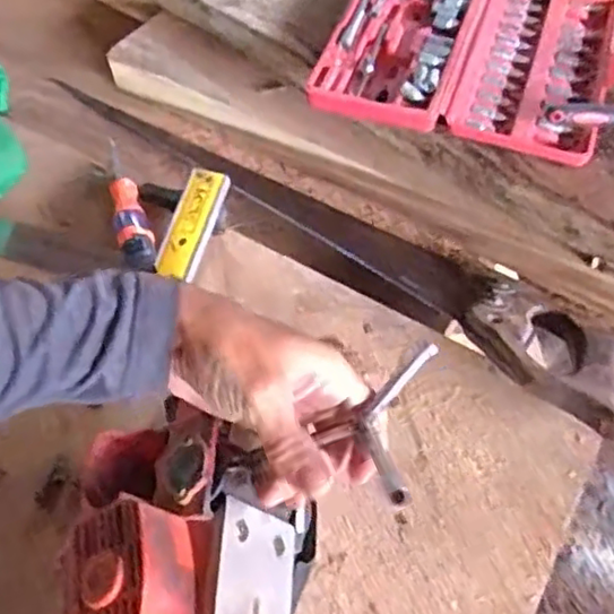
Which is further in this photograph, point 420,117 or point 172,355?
point 420,117

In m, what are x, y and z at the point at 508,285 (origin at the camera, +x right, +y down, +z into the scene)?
(0.183, -0.020, 0.658)

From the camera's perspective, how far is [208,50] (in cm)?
81.6

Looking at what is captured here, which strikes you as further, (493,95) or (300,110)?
(300,110)

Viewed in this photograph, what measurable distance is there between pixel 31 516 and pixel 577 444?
420mm

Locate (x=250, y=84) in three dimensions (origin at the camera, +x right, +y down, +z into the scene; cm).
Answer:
(-6.3, -24.8, 79.3)

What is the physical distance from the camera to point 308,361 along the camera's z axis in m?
0.390

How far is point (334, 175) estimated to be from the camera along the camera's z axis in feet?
2.485

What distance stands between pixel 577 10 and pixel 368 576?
22.94 inches

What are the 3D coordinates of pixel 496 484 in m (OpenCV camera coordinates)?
(0.142, 0.133, 0.542)

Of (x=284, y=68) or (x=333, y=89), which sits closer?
(x=333, y=89)

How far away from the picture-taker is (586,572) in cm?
134.1

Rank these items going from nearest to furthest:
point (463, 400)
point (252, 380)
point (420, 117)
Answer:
point (252, 380) → point (463, 400) → point (420, 117)

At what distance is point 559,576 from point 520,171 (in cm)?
98.7

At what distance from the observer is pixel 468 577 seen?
1.655 feet

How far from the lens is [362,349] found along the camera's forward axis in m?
0.616

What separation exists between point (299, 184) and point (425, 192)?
0.470 feet

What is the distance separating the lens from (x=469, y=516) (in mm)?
529

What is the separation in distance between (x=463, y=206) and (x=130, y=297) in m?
0.407

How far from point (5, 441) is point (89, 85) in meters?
0.487

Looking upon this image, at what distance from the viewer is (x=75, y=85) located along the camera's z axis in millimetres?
879

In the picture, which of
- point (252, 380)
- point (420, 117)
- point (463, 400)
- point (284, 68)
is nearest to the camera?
point (252, 380)

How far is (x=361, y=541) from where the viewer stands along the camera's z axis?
1.713 ft
